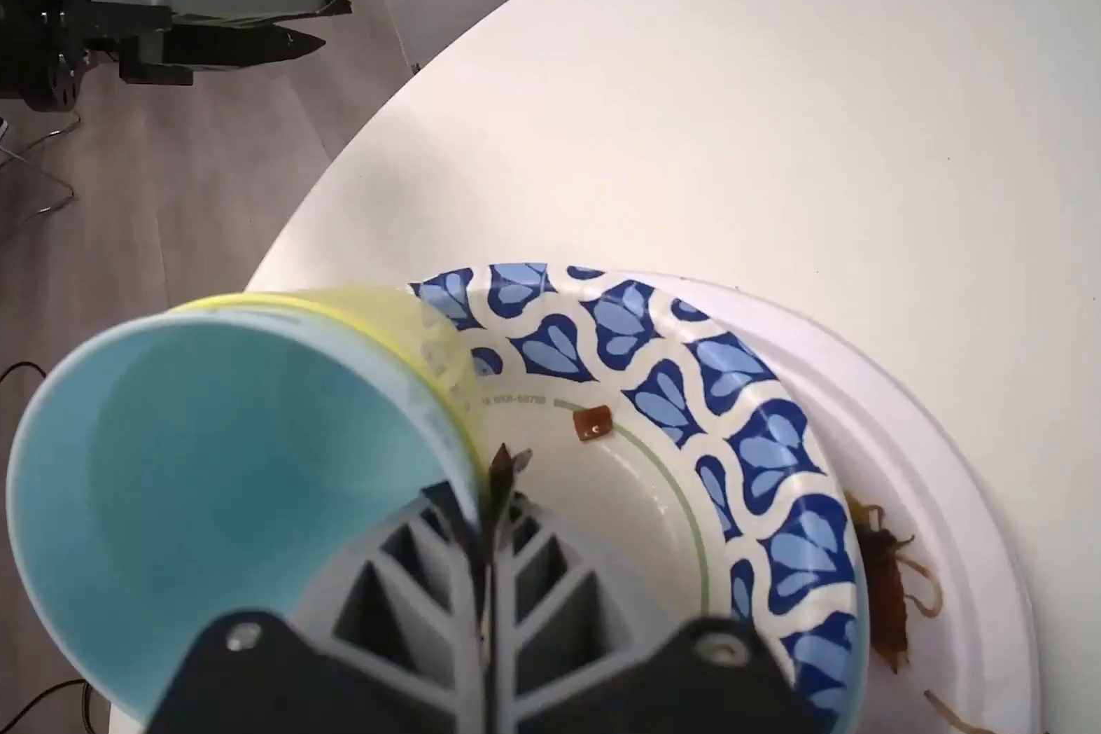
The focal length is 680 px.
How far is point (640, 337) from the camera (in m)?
0.200
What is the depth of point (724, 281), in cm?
26.8
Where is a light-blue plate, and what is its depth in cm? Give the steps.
Pixel: (709, 482)
Edge pixels: (457, 268), (865, 611)
Size in the image = sqrt((865 - 457)^2 + (611 - 268)^2) = 533 px
True size ≈ 14.8 cm
Distance = focal length * true size / size in the image = 680 * 14.8 / 533 = 18.9 cm
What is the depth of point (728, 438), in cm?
18.0
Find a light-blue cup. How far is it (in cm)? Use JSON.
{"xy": [199, 452], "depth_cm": 15.4}
